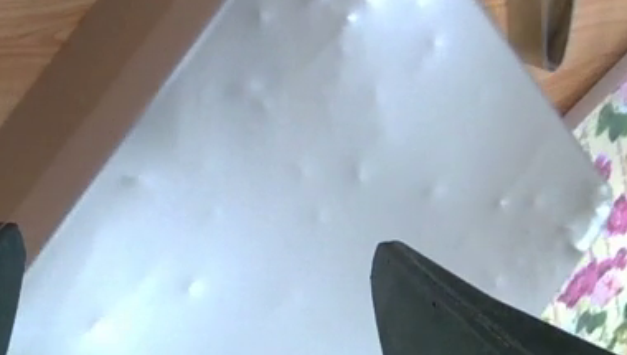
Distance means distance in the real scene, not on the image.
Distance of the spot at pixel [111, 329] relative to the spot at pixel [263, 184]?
2.2 inches
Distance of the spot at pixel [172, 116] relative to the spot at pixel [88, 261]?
1.7 inches
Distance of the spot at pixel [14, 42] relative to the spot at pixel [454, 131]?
5.6 inches
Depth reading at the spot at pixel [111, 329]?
7.2 inches
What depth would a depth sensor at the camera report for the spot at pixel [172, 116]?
6.8 inches
